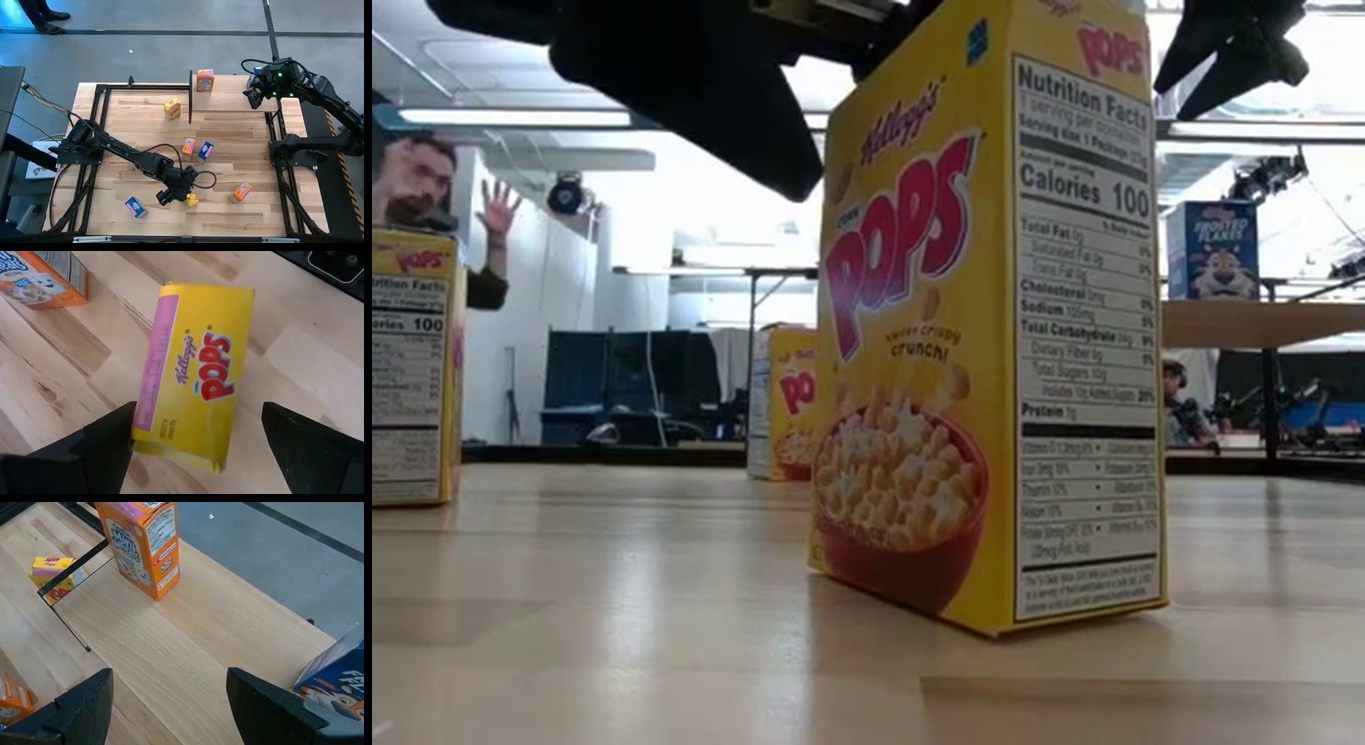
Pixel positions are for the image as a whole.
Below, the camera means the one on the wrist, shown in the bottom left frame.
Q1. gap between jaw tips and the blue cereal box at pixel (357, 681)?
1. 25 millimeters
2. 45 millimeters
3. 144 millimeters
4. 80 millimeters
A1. 3

